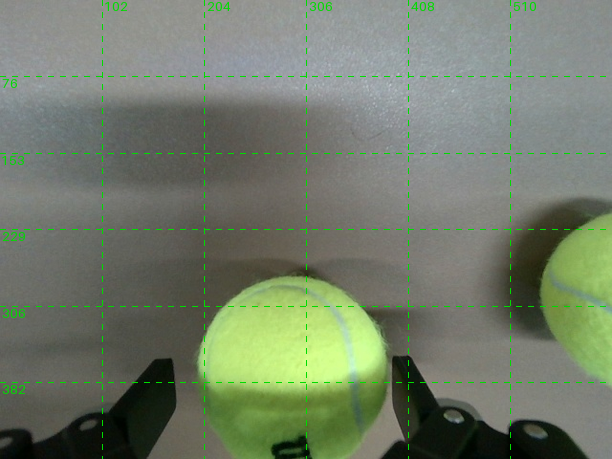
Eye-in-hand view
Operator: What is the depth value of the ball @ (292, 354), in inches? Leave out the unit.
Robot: 4.5
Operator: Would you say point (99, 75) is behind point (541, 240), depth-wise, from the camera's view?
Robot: No
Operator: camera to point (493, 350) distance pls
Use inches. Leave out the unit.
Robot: 6.7
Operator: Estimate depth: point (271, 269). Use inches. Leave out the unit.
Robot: 6.2
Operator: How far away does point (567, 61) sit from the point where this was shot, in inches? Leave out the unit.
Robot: 5.4
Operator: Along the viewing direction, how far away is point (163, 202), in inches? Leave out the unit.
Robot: 5.8
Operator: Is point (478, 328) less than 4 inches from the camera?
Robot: No
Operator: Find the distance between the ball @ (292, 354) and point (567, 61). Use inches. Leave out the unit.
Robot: 5.7
